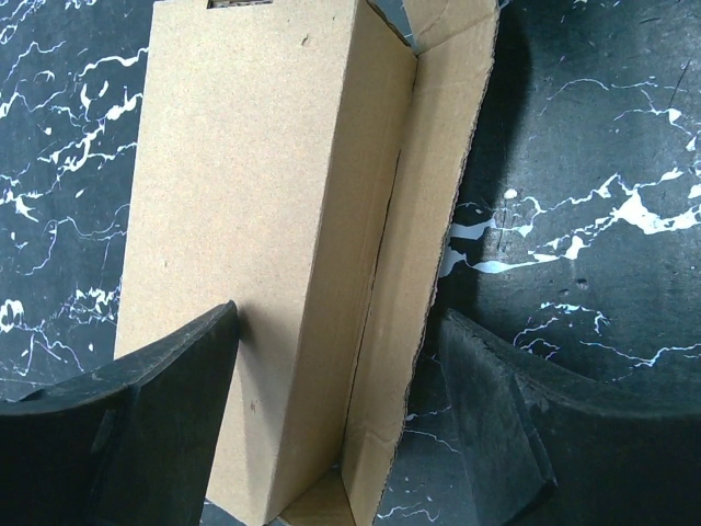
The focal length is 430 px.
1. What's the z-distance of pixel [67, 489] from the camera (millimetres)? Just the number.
61
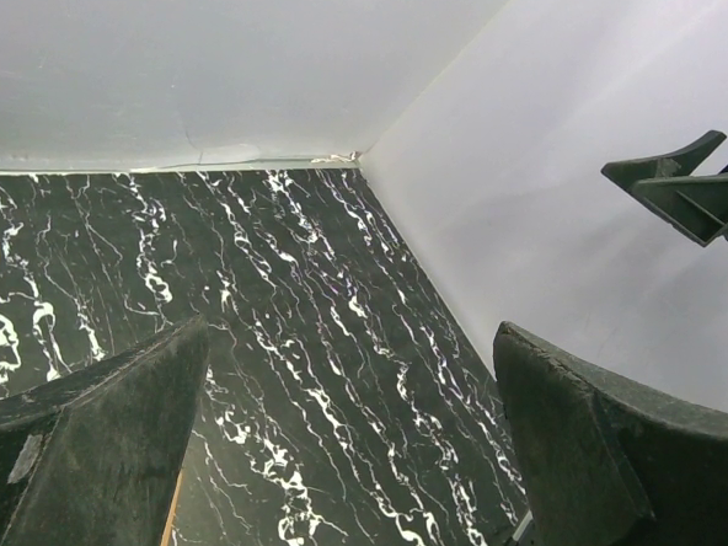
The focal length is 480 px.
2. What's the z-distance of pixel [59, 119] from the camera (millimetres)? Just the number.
548
